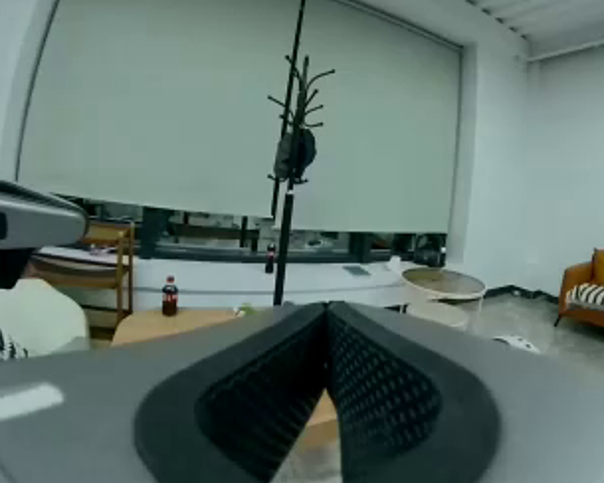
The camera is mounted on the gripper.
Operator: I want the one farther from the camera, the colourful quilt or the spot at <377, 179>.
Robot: I don't see a colourful quilt.
